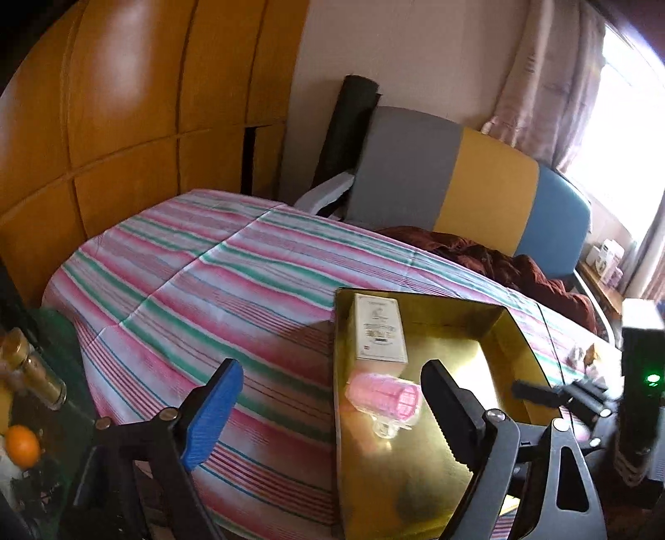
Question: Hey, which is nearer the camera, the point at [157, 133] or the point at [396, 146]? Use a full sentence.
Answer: Between the point at [157, 133] and the point at [396, 146], the one that comes first in depth is the point at [157, 133].

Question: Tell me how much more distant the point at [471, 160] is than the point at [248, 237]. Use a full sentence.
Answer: The extra depth of the point at [471, 160] over the point at [248, 237] is 0.345m.

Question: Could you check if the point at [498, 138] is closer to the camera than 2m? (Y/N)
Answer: Y

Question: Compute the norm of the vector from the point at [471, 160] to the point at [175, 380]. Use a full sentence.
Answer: In the real scene, the point at [471, 160] and the point at [175, 380] are separated by 1.110m, point to point.

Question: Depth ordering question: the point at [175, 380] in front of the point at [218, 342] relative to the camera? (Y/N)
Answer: Y

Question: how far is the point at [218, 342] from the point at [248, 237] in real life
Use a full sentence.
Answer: The point at [248, 237] and the point at [218, 342] sit about 0.247m from each other.

